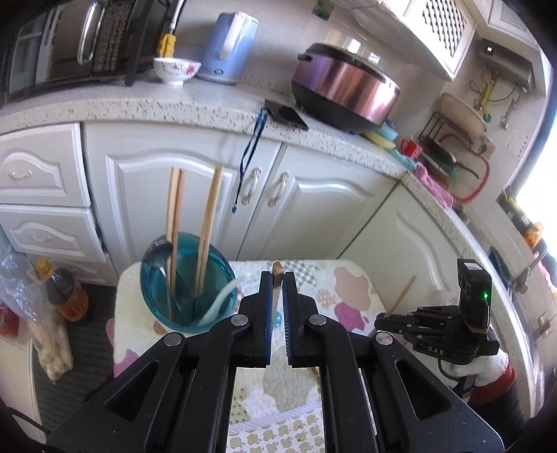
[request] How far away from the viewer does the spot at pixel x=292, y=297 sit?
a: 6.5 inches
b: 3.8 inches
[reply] b
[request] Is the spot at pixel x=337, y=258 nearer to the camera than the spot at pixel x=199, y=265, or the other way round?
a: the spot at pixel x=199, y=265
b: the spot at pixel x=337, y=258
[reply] a
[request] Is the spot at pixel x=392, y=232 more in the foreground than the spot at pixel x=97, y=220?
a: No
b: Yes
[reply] a
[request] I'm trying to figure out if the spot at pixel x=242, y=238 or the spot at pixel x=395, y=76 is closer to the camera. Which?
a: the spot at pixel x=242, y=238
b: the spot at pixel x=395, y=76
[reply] a
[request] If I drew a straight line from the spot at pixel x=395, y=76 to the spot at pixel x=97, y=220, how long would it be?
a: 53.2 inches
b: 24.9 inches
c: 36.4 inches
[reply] a
